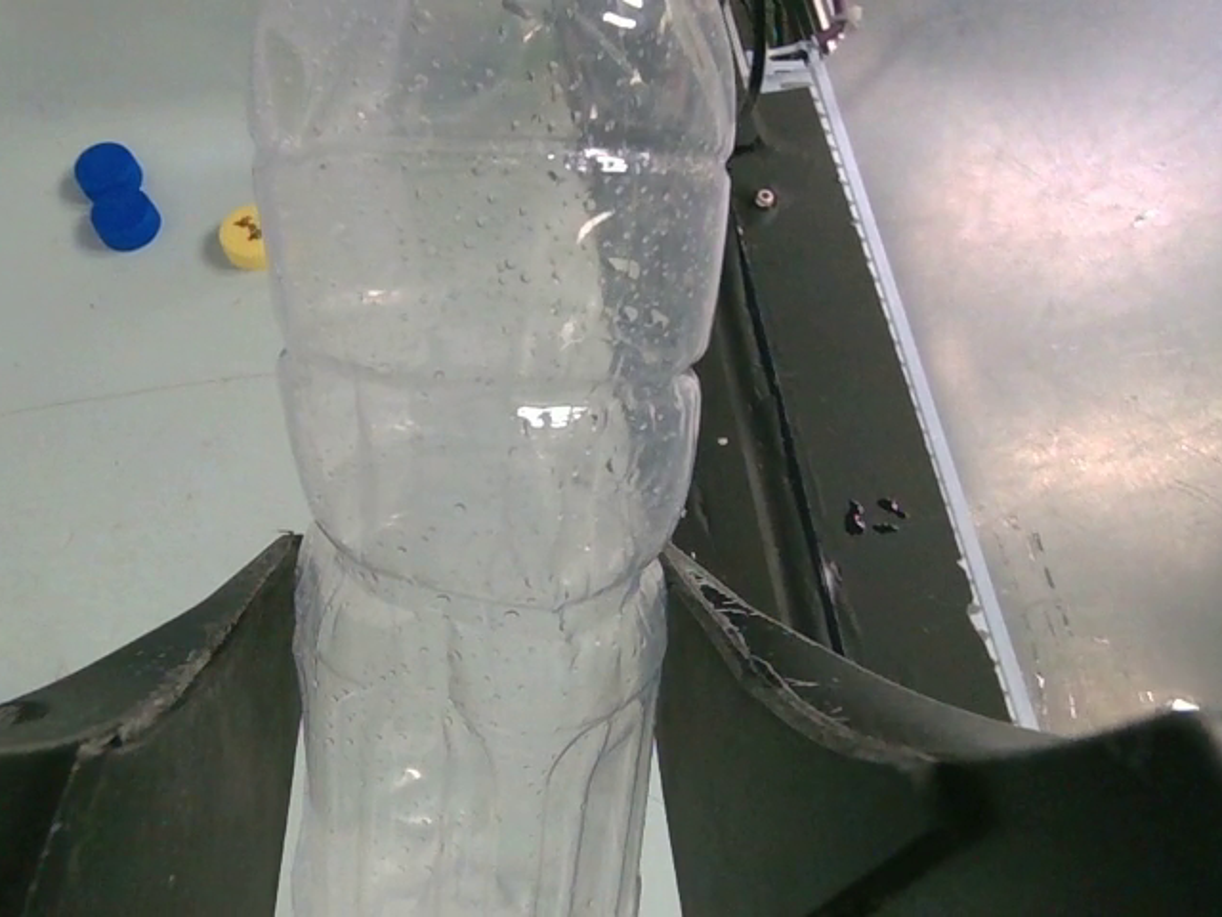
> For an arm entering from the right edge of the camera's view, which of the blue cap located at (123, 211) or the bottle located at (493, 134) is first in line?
the bottle
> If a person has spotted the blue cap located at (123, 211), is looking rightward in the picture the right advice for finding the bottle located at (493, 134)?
yes
